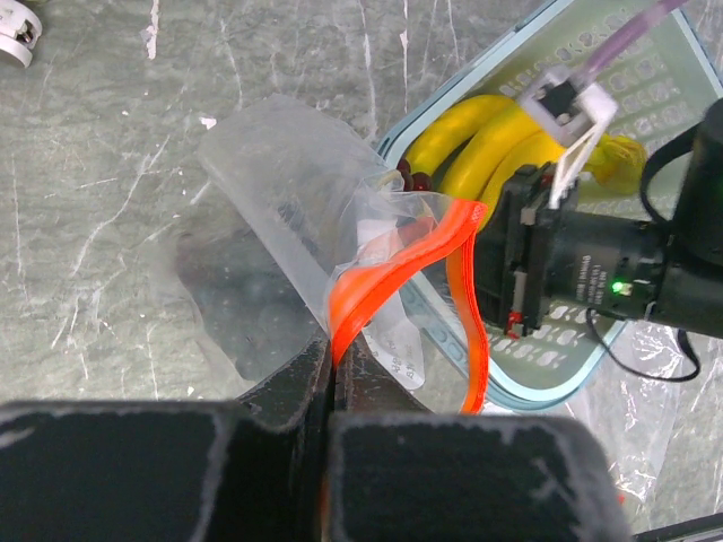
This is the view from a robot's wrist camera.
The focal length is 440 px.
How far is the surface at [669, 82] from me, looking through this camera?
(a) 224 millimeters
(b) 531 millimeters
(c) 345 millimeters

c

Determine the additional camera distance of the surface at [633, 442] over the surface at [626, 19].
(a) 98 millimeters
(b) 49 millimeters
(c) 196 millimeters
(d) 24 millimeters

c

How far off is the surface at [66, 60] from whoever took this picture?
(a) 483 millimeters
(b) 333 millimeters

b

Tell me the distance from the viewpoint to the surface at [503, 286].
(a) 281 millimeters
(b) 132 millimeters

a

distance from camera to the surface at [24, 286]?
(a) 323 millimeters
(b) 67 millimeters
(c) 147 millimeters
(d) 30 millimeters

a

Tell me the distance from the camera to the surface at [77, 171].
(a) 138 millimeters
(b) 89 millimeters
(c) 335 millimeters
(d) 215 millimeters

c

